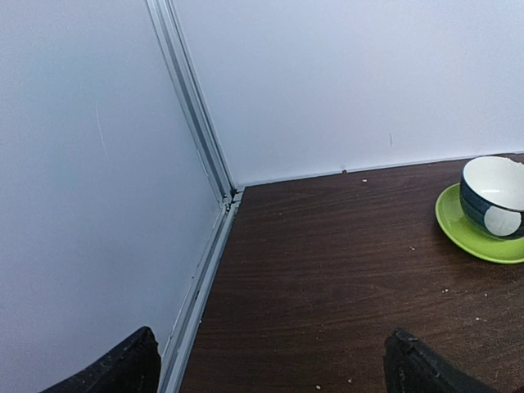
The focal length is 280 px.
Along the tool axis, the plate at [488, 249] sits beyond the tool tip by 12.9 cm.
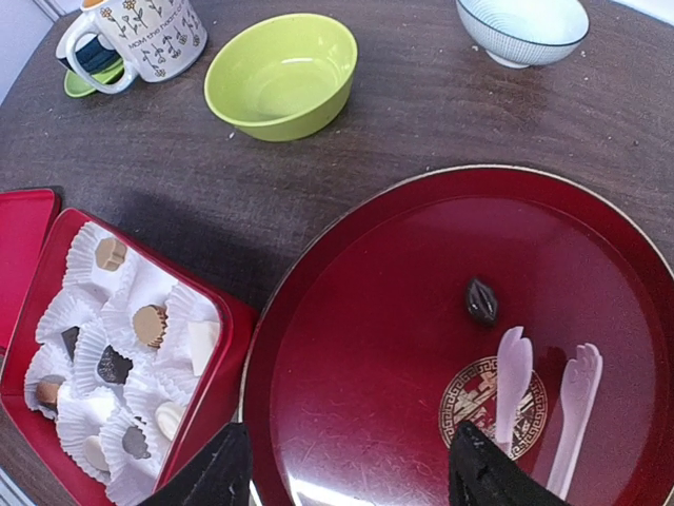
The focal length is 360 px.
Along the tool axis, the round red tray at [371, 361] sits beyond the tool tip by 10.2 cm.
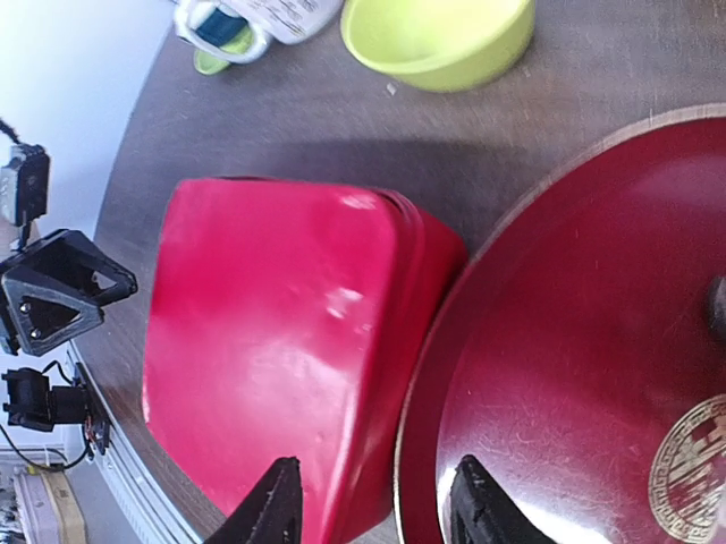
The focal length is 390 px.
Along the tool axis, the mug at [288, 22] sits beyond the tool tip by 26.6 cm.
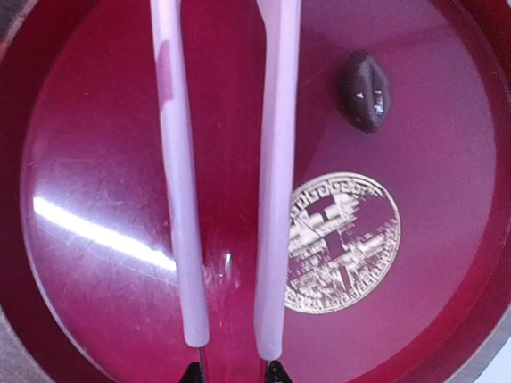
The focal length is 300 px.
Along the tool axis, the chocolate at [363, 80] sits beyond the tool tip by 4.5 cm.
